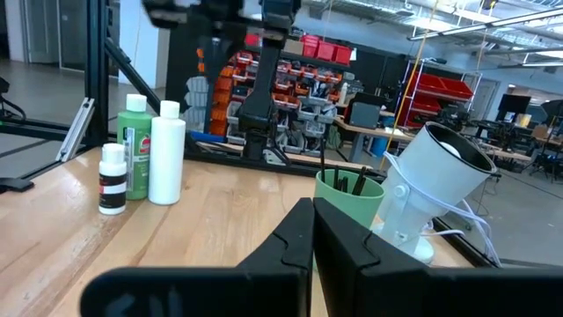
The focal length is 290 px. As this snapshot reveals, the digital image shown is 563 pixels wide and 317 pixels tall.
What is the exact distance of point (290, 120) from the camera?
7.541 ft

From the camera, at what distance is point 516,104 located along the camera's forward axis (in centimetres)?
375.5

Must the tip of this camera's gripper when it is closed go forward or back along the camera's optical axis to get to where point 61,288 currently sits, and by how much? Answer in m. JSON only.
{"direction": "forward", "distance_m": 0.167}

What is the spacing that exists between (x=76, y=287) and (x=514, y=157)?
3.175m

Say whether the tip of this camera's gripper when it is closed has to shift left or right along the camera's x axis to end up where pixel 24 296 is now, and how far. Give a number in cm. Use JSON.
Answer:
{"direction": "left", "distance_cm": 24.8}

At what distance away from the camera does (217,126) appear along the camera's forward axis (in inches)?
101.74

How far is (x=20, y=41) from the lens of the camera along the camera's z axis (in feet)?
14.397

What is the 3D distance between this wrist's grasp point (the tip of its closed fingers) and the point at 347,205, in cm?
22.6

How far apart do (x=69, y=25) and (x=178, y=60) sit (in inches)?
99.90

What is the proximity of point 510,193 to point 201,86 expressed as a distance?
431.2cm

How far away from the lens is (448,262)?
0.450 metres

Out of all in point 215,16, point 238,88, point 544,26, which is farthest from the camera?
point 544,26

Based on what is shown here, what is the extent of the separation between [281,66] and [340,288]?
2.189 m

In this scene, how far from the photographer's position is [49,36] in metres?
4.493

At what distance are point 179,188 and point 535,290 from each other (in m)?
0.485

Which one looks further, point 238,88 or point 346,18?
point 346,18

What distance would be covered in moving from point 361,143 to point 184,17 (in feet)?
7.511

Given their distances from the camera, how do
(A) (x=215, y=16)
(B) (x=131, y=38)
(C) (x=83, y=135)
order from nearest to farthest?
(A) (x=215, y=16) < (C) (x=83, y=135) < (B) (x=131, y=38)

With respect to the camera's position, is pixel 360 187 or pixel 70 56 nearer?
pixel 360 187

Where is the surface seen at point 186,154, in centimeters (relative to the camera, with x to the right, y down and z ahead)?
(-22.4, -1.3, 66.8)

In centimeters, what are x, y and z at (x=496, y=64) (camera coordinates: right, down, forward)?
(357.5, -159.2, 475.0)

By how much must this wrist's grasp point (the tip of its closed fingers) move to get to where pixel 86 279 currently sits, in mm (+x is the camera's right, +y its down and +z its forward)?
(-212, 104, 182)

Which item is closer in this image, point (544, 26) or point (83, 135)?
point (83, 135)

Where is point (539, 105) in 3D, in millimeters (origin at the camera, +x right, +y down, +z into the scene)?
(4347, -927, 4812)

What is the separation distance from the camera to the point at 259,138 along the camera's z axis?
688 millimetres

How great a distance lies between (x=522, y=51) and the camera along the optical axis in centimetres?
461.9

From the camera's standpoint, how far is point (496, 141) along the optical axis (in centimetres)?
310.6
